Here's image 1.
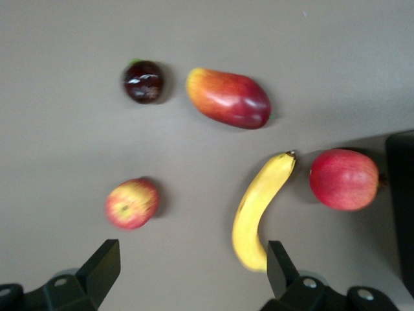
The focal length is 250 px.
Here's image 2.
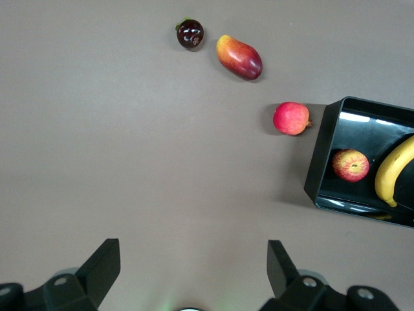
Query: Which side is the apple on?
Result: Right.
